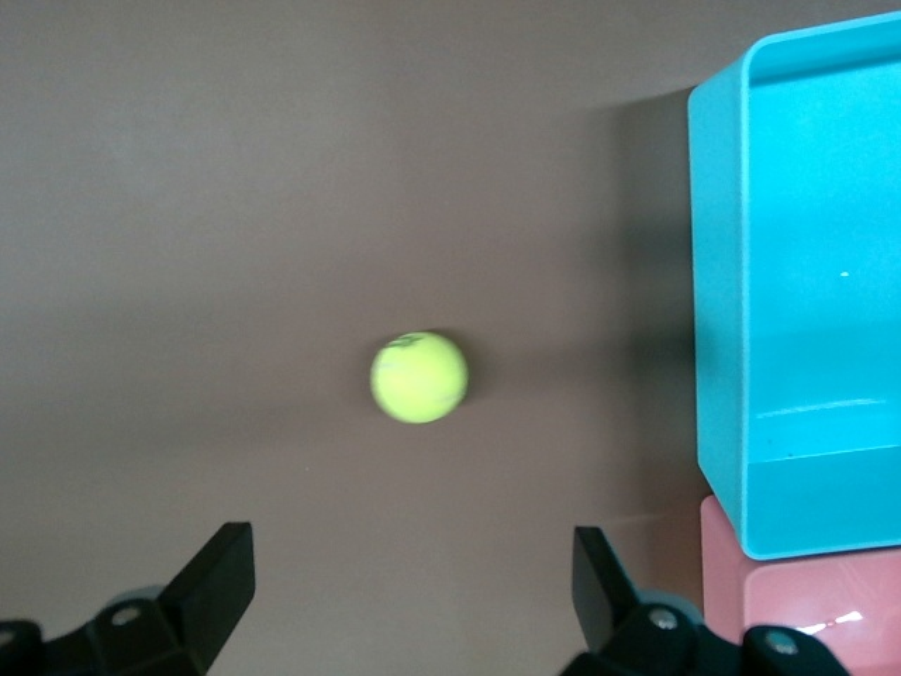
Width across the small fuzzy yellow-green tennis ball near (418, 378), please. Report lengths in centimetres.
7.2 centimetres
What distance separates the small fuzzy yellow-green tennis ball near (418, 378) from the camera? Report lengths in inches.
15.3 inches
